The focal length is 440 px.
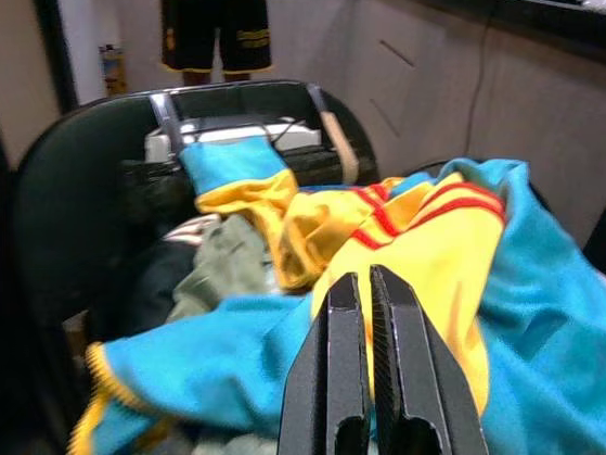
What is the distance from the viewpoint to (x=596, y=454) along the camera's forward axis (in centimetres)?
17.2

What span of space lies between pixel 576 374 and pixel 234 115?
394 mm

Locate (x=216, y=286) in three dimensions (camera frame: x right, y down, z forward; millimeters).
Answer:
(-54, 37, 277)

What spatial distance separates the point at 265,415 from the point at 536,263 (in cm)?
15.0

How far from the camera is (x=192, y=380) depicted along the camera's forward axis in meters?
0.210

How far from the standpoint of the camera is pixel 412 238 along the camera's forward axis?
23.5 centimetres

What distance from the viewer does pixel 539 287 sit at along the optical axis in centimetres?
20.7

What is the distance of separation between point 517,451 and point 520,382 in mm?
26

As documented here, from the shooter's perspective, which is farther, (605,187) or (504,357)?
(605,187)

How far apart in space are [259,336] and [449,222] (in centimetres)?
11.7

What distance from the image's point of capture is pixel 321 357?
0.082 m

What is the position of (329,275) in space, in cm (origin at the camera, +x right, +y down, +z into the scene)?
(1.5, 2.7, 25.2)

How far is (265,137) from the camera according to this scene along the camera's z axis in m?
0.459

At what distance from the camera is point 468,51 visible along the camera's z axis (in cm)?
103.7

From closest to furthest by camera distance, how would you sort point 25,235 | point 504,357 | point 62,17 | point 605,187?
point 504,357 → point 25,235 → point 605,187 → point 62,17

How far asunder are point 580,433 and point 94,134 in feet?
1.426

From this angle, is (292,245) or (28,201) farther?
(28,201)

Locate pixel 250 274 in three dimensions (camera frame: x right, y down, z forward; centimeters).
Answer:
(-3.5, 3.2, 30.0)

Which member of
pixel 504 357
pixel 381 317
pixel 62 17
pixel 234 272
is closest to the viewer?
pixel 381 317

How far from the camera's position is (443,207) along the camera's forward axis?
0.250 m

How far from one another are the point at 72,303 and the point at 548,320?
0.396 meters

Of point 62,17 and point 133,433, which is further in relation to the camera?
point 62,17

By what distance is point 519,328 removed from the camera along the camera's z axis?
0.646 ft
